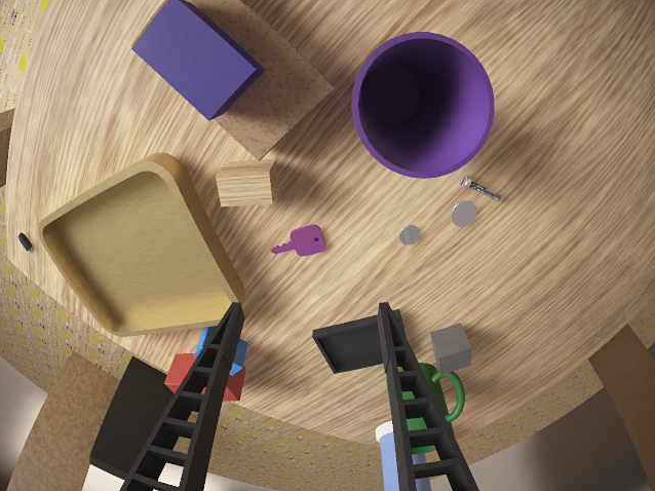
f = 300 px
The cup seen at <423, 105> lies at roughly 18 centimetres from the camera.
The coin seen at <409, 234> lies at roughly 25 centimetres from the camera.
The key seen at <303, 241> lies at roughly 25 centimetres from the camera.
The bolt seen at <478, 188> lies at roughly 22 centimetres from the camera.
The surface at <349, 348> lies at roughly 33 centimetres from the camera.
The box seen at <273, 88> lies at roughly 16 centimetres from the camera.
